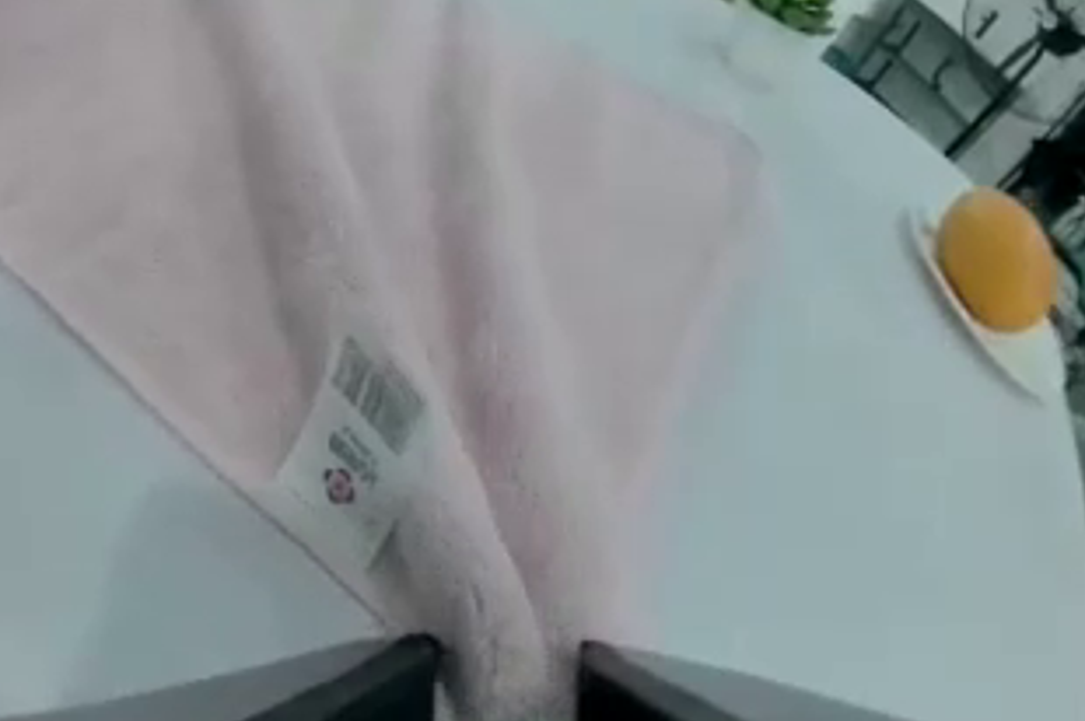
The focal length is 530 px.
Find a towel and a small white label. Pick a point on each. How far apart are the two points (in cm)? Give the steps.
Towel: pixel (383, 243), depth ≈ 15.4 cm
Small white label: pixel (351, 467), depth ≈ 12.6 cm
Difference in the image plane ≈ 6.3 cm
Depth difference = 15.4 − 12.6 = 2.8 cm
Straight-line distance = √(difference in the image plane² + depth difference²) = √(6.3² + 2.8²) = 6.9 cm
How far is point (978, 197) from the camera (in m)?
0.24
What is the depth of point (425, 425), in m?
0.13
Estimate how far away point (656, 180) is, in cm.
21.9
